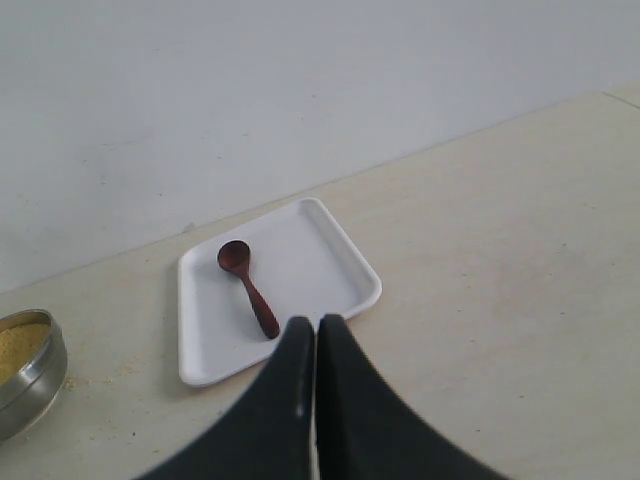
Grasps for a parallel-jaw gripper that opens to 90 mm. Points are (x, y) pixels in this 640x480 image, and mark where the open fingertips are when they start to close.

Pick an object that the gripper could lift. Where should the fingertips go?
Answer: [[236, 294], [264, 281]]

